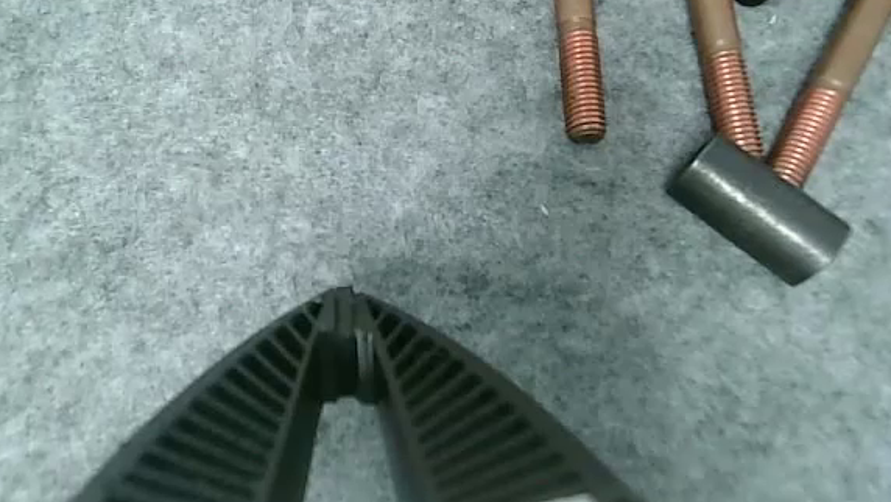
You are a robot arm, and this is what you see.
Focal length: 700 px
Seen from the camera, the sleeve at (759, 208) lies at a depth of 15.2 centimetres.
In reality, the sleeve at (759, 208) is 1.7 centimetres wide.
